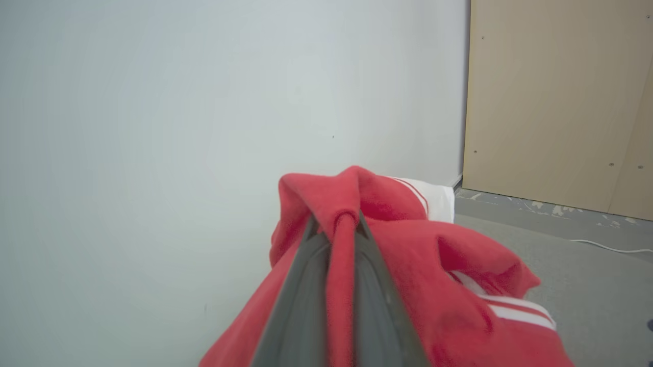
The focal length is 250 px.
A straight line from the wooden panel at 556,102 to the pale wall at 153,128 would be 1.248 meters long.
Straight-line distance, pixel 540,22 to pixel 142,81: 1.214 meters.
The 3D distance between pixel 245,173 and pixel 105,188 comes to 0.190 meters.
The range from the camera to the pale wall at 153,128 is 0.323 meters.
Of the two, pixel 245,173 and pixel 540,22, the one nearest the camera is pixel 245,173.
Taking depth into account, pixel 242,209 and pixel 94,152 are 0.213 meters apart.
